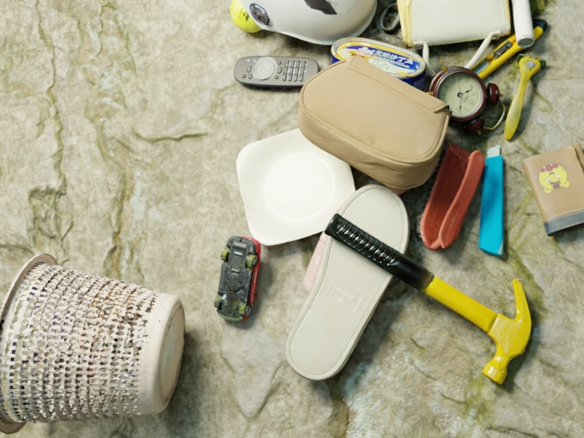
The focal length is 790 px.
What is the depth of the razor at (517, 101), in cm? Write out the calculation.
Opposite edges: (539, 58), (504, 137)
Real size across the line of sight ≈ 12.5 cm
Size in the image = √((539 − 504)² + (137 − 58)²) = 86 px
Depth = focal length × real size / size in the image = 790 × 12.5 / 86 = 114.8 cm
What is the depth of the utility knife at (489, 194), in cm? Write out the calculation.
Opposite edges: (491, 147), (491, 255)
Real size across the line of sight ≈ 14.9 cm
Size in the image = 255 − 147 = 108 px
Depth = focal length × real size / size in the image = 790 × 14.9 / 108 = 109.0 cm
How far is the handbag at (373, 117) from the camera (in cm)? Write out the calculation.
Opposite edges: (301, 87), (438, 160)
Real size across the line of sight ≈ 21.1 cm
Size in the image = √((438 − 301)² + (160 − 87)²) = 155 px
Depth = focal length × real size / size in the image = 790 × 21.1 / 155 = 107.5 cm
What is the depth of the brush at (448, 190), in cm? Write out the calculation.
Opposite edges: (467, 151), (431, 249)
Real size across the line of sight ≈ 14.2 cm
Size in the image = √((467 − 431)² + (249 − 151)²) = 104 px
Depth = focal length × real size / size in the image = 790 × 14.2 / 104 = 107.9 cm
